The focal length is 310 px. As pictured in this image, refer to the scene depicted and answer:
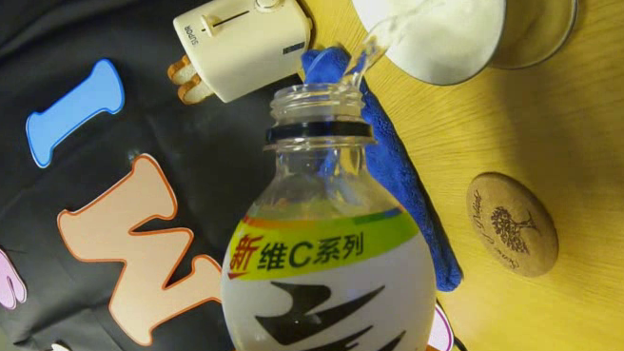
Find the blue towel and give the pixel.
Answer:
(397, 167)

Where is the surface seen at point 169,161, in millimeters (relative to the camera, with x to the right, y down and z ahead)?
(-315, -43, 624)

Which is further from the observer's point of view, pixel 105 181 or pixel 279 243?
pixel 105 181

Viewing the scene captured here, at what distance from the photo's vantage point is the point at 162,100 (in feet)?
2.04

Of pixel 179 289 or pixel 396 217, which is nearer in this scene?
pixel 396 217

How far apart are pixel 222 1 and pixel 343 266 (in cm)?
36.0

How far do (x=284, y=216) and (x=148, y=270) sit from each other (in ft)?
2.10

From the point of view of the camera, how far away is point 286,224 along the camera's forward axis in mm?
79

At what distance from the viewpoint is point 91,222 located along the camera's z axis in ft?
1.82

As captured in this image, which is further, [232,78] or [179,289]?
[179,289]

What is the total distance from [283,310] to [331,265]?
0.02 meters

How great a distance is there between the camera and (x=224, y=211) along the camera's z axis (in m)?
0.65

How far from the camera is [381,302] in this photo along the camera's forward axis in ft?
0.23

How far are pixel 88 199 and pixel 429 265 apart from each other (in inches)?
29.20

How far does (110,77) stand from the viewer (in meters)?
0.58

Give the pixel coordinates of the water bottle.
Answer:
(328, 309)

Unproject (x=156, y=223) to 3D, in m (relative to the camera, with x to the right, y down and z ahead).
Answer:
(-0.341, 0.106, 0.595)

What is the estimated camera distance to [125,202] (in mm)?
582

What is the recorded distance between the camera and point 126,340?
1.775 feet
